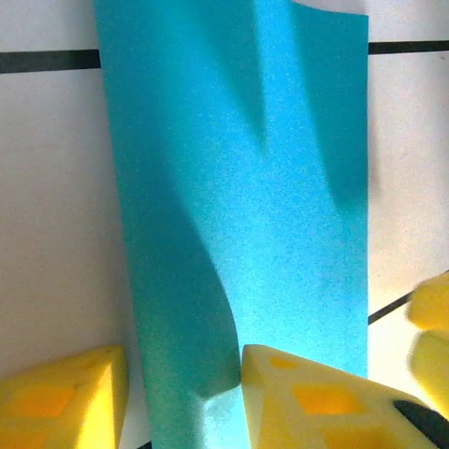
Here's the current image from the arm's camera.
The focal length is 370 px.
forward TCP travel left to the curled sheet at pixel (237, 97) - 3.0 centimetres
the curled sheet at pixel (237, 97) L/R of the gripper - right
